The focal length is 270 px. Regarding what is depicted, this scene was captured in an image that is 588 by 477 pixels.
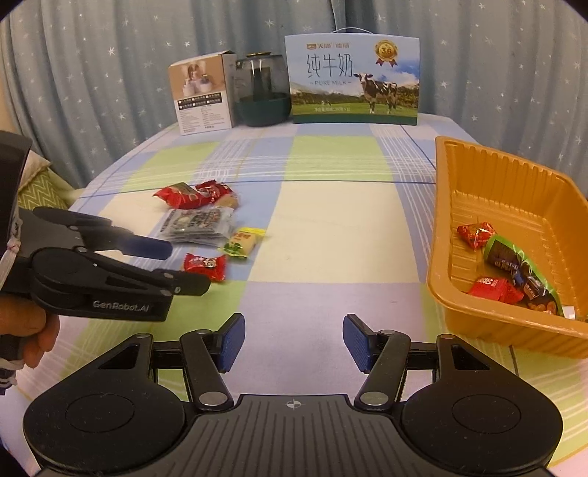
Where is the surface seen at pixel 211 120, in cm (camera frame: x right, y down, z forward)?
(-18.7, -30.5, 55.7)

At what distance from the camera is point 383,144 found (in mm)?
429

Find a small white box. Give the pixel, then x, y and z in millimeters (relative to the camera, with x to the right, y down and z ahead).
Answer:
[200,99], at (-209, -347, 523)

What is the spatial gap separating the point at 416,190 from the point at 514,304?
0.191m

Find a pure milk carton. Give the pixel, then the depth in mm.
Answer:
[352,86], 476 mm

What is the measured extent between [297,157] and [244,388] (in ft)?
1.111

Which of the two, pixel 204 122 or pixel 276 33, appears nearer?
pixel 204 122

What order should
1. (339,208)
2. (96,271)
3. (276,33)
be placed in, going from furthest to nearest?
(276,33) → (339,208) → (96,271)

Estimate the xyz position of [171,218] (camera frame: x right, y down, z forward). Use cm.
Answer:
(-13.5, -3.9, 28.1)

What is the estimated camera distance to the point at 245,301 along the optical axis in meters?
0.217

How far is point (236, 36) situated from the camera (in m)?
0.592

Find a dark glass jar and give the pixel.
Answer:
(262,95)

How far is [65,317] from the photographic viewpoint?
210 millimetres

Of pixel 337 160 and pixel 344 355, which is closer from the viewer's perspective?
pixel 344 355

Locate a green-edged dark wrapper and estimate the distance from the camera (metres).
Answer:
(515, 261), 0.176 metres

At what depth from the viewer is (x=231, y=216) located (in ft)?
0.995

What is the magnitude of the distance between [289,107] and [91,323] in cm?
54.8

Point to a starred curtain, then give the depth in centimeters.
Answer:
(110, 73), 63.3 centimeters

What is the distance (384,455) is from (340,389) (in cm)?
12.8

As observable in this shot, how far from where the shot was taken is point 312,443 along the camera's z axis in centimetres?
4.3

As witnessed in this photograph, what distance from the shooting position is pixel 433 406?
0.050 m

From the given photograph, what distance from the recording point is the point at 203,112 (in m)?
0.545

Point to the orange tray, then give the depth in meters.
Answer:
[445,228], 0.164 meters
